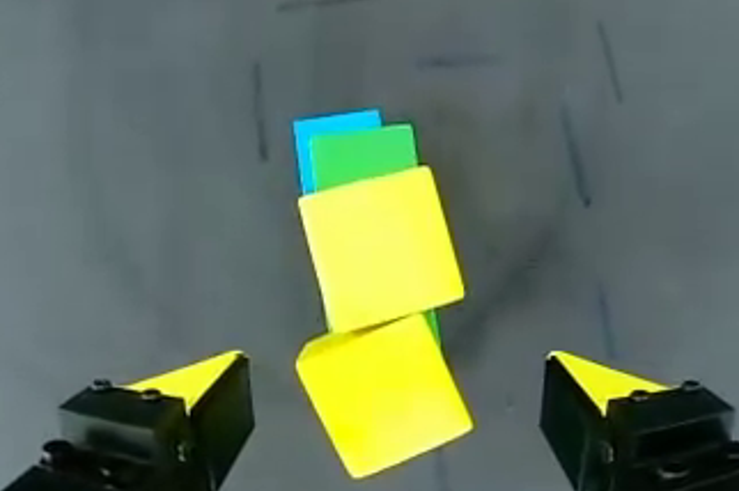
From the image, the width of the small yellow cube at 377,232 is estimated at 2.9 cm.
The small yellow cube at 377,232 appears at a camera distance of 10.2 cm.
